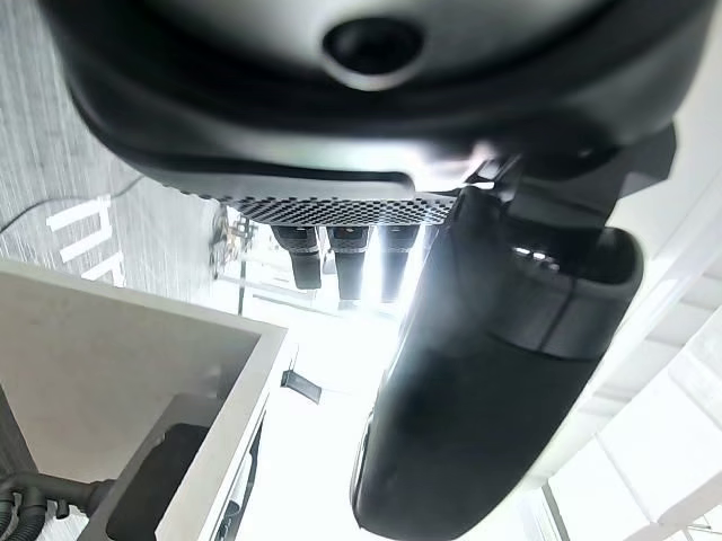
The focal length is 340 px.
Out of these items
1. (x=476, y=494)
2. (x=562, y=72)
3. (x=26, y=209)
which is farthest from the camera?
(x=26, y=209)

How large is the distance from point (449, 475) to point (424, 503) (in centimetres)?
1.1

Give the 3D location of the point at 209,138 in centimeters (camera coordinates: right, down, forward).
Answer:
(-2.6, -2.3, 5.3)

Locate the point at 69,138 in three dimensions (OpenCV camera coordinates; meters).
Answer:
(-0.881, -0.416, 0.971)

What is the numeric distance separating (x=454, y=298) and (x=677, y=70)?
4.3 cm

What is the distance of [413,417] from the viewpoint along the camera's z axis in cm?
7.1

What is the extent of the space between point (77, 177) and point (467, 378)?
138.6 centimetres

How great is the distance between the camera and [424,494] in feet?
0.25

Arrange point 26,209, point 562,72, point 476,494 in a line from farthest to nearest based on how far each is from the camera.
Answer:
point 26,209, point 476,494, point 562,72

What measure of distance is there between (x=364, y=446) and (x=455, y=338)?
0.05 meters

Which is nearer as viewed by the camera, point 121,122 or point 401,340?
point 121,122

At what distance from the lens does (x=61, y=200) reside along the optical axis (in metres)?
1.00

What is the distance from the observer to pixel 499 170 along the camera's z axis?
55mm

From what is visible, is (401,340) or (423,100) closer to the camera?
(423,100)

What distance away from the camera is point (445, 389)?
0.220ft

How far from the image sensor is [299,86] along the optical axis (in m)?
0.05

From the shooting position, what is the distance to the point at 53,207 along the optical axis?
3.198 feet

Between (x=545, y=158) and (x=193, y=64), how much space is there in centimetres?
5.3

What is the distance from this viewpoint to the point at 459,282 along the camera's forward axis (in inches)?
2.40

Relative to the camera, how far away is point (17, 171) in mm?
827

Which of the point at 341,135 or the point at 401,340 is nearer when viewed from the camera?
the point at 341,135

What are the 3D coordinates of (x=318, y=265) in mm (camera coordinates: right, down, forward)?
(-27, -8, 158)
